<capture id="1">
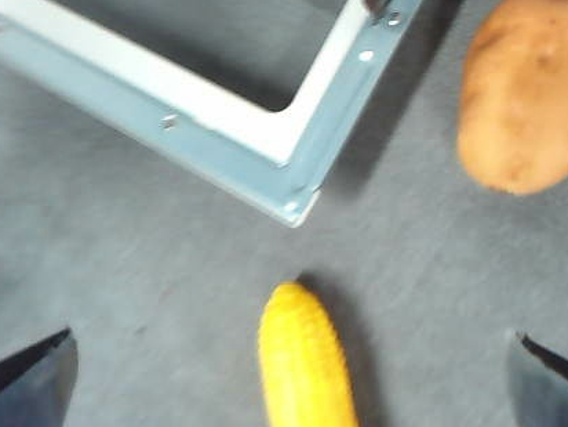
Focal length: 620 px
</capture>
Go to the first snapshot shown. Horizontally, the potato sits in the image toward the right.
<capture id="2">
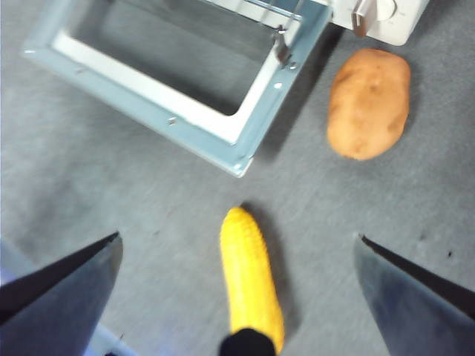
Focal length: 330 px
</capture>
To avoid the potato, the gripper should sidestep left.
